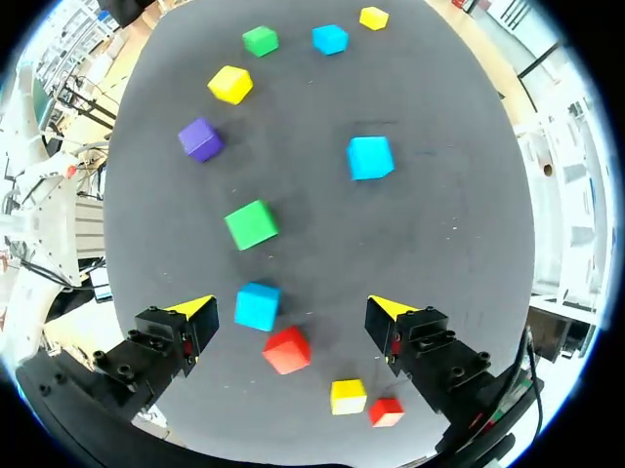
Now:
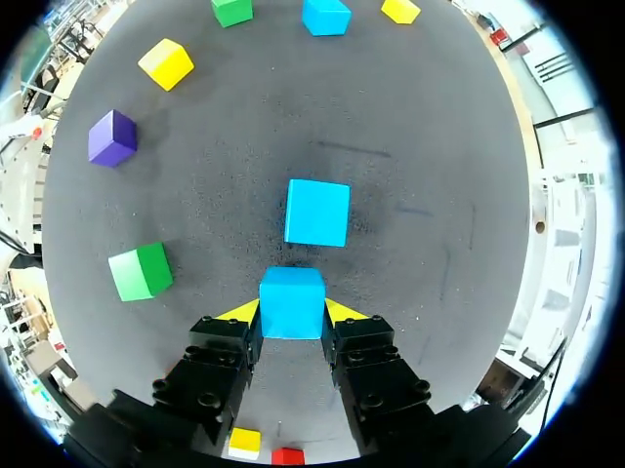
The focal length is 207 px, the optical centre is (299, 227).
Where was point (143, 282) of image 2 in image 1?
[266, 222]
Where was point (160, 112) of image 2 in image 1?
[236, 119]
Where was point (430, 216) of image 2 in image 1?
[435, 154]
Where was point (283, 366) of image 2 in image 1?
[371, 281]
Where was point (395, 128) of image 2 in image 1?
[395, 104]
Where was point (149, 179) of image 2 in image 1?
[243, 164]
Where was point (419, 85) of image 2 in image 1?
[402, 72]
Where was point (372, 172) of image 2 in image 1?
[391, 133]
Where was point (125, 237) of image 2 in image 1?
[225, 211]
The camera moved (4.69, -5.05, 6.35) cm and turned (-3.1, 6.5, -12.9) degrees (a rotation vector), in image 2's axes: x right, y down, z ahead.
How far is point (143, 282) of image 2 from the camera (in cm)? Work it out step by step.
Match in image 1: (266, 222)
Lens distortion: too large to triangulate
Depth by eye: about 9.0 cm
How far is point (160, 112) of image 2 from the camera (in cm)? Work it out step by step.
Match in image 1: (236, 119)
Lens distortion: too large to triangulate
Depth by eye: about 11.4 cm
